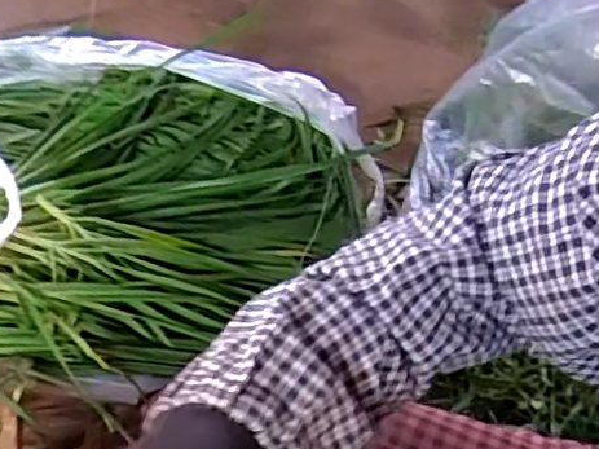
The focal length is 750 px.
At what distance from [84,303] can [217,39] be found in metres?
1.098

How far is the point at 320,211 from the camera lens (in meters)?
0.774

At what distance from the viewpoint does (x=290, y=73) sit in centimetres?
78.2

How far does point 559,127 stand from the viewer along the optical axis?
93.9 cm

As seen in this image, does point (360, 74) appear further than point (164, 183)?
Yes

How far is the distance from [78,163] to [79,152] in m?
0.020

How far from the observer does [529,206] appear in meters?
0.335

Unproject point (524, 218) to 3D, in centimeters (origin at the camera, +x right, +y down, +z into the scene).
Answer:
(10.0, -0.3, 33.6)

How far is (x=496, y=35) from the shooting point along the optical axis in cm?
107.5

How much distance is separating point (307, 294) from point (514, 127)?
2.550ft

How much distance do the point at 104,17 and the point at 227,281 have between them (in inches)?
45.51

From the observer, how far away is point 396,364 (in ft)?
1.192

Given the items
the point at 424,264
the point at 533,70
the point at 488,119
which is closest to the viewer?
the point at 424,264

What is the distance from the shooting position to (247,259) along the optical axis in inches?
27.93

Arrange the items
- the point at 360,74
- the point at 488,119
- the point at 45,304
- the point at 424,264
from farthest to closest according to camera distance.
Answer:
the point at 360,74 → the point at 488,119 → the point at 45,304 → the point at 424,264

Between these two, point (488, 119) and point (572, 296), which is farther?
point (488, 119)

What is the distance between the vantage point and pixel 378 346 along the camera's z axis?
352 mm

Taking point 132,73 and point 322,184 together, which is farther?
point 132,73

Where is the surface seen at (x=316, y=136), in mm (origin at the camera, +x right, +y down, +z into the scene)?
(18, -94, 803)

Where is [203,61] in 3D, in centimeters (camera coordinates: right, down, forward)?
(-10.5, -17.9, 82.2)

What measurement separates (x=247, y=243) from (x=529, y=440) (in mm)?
311

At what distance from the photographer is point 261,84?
80.0cm

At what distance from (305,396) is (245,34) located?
1.291 meters
